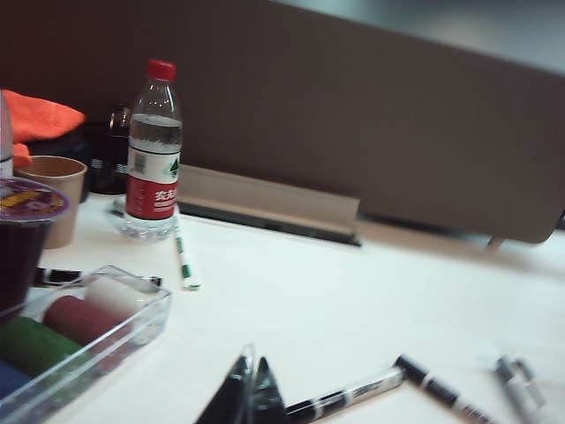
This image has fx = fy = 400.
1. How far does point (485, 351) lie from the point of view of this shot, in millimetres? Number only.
478
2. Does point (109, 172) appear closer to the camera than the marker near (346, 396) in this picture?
Nope
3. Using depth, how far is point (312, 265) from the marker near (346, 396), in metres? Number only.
0.252
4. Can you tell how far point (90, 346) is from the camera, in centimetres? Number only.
29.2
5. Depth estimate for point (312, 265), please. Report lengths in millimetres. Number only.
581
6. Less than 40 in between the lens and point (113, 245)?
Yep
